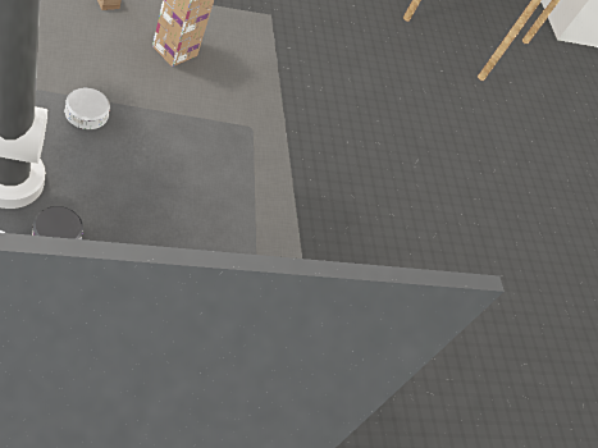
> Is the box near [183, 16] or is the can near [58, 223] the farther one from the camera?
the box
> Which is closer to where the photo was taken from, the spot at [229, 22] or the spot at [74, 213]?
the spot at [74, 213]
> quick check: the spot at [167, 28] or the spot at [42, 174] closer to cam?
the spot at [42, 174]
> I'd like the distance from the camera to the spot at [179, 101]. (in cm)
163 cm
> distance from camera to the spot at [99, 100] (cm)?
152 cm
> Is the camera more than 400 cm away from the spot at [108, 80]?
no
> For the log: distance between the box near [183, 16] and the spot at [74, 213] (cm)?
48 cm
